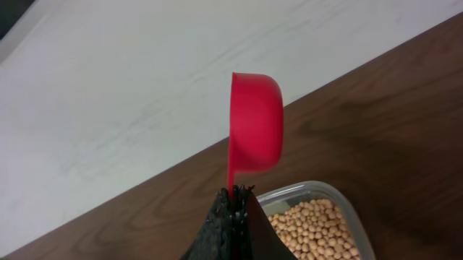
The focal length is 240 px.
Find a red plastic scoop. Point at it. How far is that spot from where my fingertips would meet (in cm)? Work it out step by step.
Where the fingertips would meet: pixel (228, 215), depth ≈ 9.5 cm
Red plastic scoop: pixel (256, 104), depth ≈ 9.7 cm
Ahead = object depth − fingertip depth = 9.7 − 9.5 = 0.2 cm
Right of the fingertips ≈ 1.1 cm
Down from the fingertips ≈ -4.5 cm
Distance = √(ahead² + right² + down²) = √(0.2² + 1.1² + (-4.5)²) = 4.6 cm
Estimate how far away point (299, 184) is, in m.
0.257
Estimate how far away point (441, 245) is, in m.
0.216
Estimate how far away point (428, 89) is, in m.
0.320
